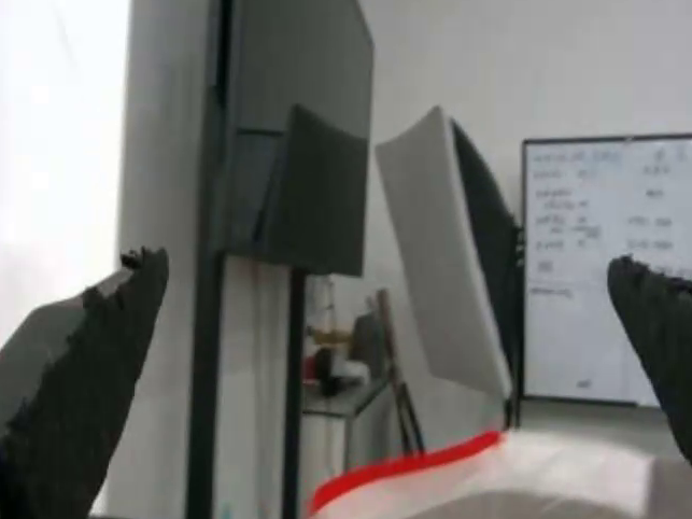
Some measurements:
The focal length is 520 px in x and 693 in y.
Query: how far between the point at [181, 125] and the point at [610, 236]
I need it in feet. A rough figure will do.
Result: That's roughly 7 feet.
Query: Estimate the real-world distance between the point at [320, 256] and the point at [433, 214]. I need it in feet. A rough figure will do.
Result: Best guess: 2 feet.
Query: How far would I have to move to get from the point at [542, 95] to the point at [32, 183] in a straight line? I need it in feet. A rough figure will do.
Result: Approximately 8 feet.
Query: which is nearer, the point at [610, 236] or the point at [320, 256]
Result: Going with the point at [320, 256].
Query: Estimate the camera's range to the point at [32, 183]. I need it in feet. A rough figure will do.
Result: That's 3 feet.
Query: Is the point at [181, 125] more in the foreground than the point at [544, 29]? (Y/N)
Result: Y
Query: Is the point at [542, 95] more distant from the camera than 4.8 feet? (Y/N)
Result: Y
